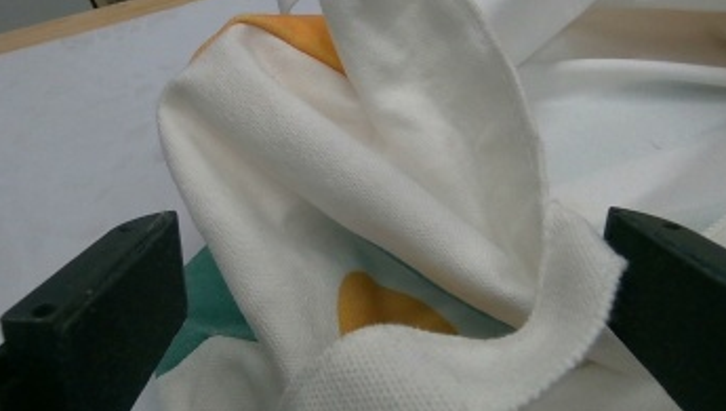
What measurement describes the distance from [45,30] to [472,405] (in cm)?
47.5

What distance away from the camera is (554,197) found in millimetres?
203

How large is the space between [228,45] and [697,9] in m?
0.244

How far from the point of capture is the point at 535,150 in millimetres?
105

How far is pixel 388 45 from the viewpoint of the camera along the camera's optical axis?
0.137 metres

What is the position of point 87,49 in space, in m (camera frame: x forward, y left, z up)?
(0.319, 0.201, 0.114)

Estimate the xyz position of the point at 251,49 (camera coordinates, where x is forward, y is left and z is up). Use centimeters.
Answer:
(14.4, 3.6, 5.0)

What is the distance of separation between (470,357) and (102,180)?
21.9cm

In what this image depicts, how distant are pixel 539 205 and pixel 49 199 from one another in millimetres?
228

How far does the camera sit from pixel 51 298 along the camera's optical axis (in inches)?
2.46

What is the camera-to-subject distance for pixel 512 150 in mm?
126

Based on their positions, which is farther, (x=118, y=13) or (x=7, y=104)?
(x=118, y=13)

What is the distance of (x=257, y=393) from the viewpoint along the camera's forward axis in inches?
4.86

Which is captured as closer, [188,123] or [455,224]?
[455,224]

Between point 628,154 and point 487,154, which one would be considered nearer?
point 487,154

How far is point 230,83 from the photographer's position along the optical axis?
0.133 metres

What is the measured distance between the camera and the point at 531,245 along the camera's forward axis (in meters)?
0.116

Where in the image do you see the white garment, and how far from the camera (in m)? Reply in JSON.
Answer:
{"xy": [442, 211], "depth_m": 0.120}
